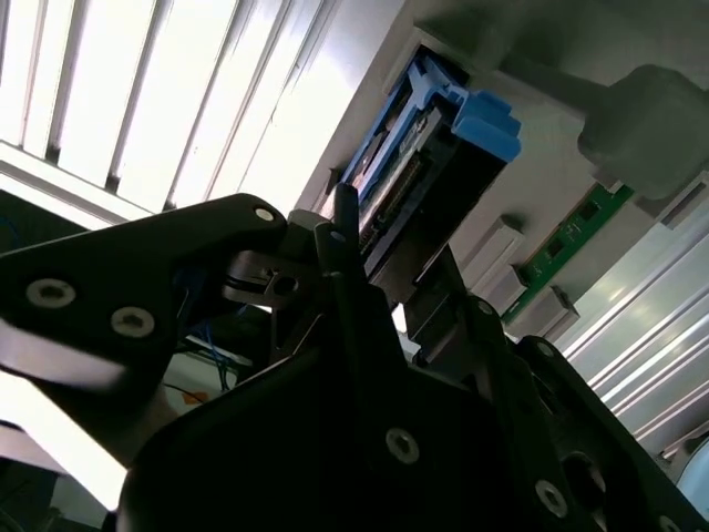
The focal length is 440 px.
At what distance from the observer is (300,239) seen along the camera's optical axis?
0.384 ft

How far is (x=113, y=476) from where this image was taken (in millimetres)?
62

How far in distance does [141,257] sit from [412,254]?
0.075 metres

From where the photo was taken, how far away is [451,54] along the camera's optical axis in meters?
0.200

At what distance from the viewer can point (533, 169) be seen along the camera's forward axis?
26.3 centimetres

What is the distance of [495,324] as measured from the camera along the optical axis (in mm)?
112

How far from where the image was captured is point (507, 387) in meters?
0.089

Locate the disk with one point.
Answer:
(412, 142)

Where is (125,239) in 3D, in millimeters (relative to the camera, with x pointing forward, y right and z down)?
(83, -44, -4)

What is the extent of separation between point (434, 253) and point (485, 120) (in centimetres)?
4.2

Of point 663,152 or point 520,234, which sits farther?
point 520,234

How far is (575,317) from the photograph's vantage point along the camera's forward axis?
292mm

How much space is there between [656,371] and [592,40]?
267 millimetres

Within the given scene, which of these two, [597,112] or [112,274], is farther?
[597,112]

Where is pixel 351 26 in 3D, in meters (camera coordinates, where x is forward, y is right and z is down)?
(0.236, -0.001, -0.129)

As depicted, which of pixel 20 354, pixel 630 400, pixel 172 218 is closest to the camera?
pixel 20 354

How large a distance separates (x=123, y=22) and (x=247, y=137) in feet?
0.292

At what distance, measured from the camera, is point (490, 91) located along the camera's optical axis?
243 mm
